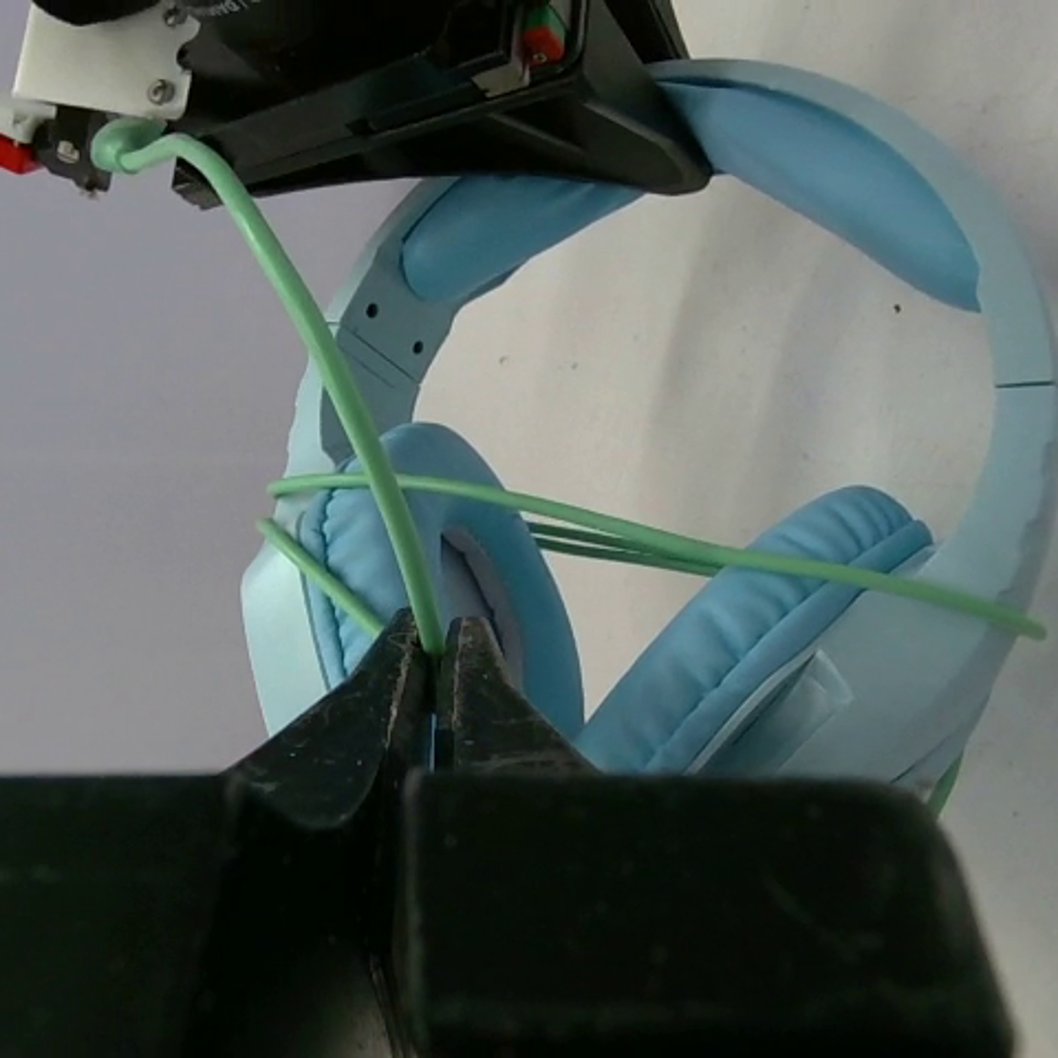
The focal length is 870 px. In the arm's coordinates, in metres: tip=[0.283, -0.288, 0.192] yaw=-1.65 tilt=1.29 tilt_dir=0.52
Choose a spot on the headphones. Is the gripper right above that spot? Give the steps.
Headphones: pixel (805, 677)
Going straight down, the gripper lands at: (677, 625)
Error right in the image ~ 0.023 m
Error up in the image ~ -0.008 m
Image right, in the arm's axes = (cos(yaw), sin(yaw)) = (cos(-1.65), sin(-1.65)) = (-0.079, -0.997)
Image up, in the arm's axes = (-sin(yaw), cos(yaw)) = (0.997, -0.079)
Move = error right * image right + error up * image up = 0.023 * (-0.079, -0.997) + (-0.008) * (0.997, -0.079) = (-0.010, -0.022) m
Goal = tip + move = (0.283, -0.288) + (-0.010, -0.022) = (0.273, -0.310) m
Length of the move = sqrt((-0.010)**2 + (-0.022)**2) = 0.024 m
Lined up (within 0.02 m)? 0.024 >= 0.02, so no
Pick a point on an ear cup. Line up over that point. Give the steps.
Ear cup: pixel (750, 622)
Going straight down, the gripper lands at: (677, 625)
Error right in the image ~ 0.014 m
Error up in the image ~ 0.001 m
Image right, in the arm's axes = (cos(yaw), sin(yaw)) = (cos(-1.65), sin(-1.65)) = (-0.079, -0.997)
Image up, in the arm's axes = (-sin(yaw), cos(yaw)) = (0.997, -0.079)
Move = error right * image right + error up * image up = 0.014 * (-0.079, -0.997) + 0.001 * (0.997, -0.079) = (0.000, -0.014) m
Goal = tip + move = (0.283, -0.288) + (0.000, -0.014) = (0.283, -0.302) m
Length of the move = sqrt(0.000**2 + (-0.014)**2) = 0.014 m
Lined up before moving (within 0.02 m)? 0.014 < 0.02, so yes
